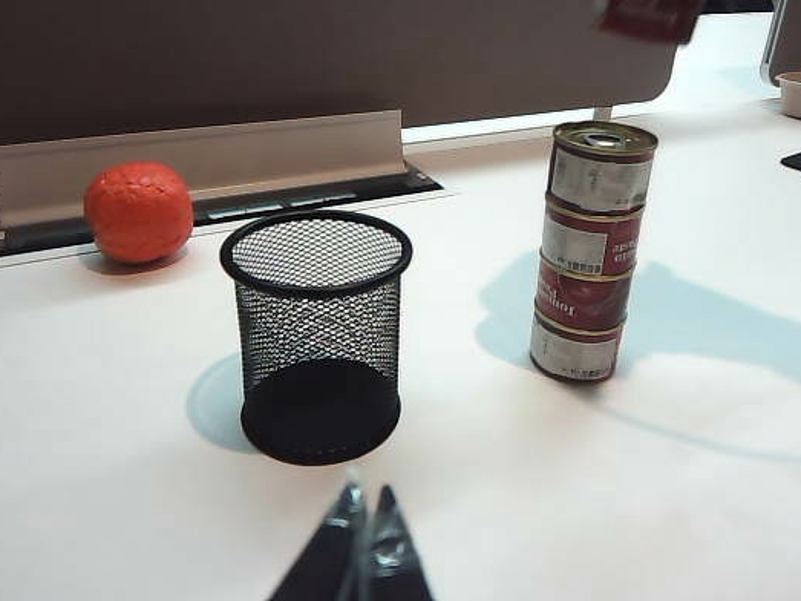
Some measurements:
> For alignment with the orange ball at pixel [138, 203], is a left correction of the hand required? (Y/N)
Y
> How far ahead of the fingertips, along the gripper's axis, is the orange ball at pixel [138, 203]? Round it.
Roughly 36 cm ahead of the tips.
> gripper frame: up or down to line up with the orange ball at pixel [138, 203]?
It's down in the gripper's frame.
